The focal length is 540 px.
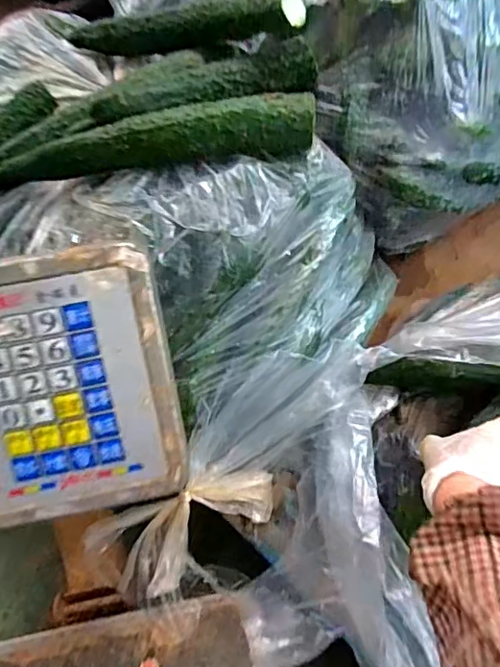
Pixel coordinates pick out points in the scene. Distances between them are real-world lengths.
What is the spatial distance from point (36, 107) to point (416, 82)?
0.329m

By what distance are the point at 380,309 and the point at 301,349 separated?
140 millimetres

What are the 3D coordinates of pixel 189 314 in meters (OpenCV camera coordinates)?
(-0.043, -0.013, 0.386)

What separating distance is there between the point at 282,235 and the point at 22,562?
1.554ft

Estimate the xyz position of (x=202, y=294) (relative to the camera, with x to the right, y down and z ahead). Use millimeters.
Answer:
(-33, -27, 385)

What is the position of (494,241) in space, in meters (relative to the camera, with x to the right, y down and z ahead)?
(0.292, -0.109, 0.654)

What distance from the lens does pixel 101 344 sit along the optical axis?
300 mm

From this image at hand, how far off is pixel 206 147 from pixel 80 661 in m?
0.447

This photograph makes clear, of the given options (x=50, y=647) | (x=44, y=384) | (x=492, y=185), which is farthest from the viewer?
(x=492, y=185)

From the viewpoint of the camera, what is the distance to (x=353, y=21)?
45.6cm

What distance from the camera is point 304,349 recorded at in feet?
1.454

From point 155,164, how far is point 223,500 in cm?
28.5

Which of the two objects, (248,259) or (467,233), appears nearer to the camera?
(248,259)

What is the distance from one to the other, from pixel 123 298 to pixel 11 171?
21.8 centimetres

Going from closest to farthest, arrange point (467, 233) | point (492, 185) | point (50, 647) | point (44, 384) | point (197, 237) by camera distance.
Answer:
point (44, 384) → point (197, 237) → point (50, 647) → point (492, 185) → point (467, 233)

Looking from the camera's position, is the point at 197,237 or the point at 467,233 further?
the point at 467,233

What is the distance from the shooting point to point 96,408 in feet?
1.000

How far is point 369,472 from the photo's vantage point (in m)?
0.411

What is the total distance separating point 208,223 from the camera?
38.6cm

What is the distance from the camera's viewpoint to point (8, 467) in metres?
0.307

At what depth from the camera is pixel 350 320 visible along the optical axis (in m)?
0.532

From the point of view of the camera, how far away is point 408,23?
17.37 inches

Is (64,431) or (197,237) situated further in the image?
(197,237)
